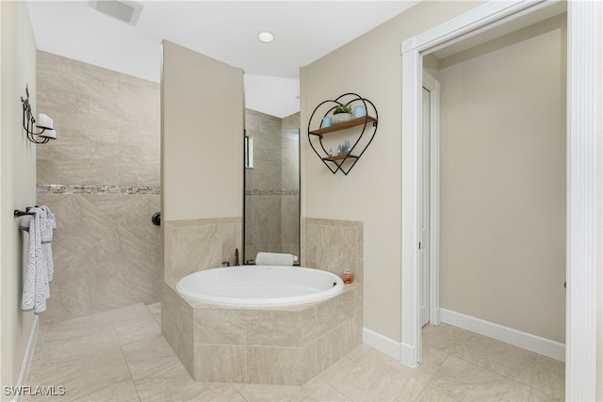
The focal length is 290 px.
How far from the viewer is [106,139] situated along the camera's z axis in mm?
3164

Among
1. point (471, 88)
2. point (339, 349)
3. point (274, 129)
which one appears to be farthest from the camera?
point (274, 129)

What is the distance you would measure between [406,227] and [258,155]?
1810 mm

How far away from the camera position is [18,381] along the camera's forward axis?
178 centimetres

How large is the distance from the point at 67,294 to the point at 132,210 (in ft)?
3.38

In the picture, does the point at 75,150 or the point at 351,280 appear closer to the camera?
the point at 351,280

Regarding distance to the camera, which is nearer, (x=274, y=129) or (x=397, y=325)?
(x=397, y=325)

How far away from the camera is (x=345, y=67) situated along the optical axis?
2633 millimetres

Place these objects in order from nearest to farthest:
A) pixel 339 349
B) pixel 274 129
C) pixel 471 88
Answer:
pixel 339 349 → pixel 471 88 → pixel 274 129

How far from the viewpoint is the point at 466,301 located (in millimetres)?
2730

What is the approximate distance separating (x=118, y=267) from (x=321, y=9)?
332 cm

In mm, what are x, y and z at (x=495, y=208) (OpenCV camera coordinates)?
(1720, 67, 2541)

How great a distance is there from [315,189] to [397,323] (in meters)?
1.42

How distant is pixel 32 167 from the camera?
2465 millimetres

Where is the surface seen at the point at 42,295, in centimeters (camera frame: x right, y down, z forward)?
(-164, 60, 182)

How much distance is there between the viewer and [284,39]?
101 inches

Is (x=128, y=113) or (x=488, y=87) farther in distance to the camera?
(x=128, y=113)

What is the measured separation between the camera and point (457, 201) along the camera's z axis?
279 centimetres

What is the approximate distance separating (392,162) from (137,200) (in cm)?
290

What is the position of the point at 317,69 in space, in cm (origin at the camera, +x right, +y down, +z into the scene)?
(17, -134, 291)

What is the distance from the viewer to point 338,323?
2215mm

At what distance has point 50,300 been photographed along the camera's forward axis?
2.86 meters

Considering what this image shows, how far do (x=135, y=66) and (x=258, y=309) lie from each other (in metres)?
2.92
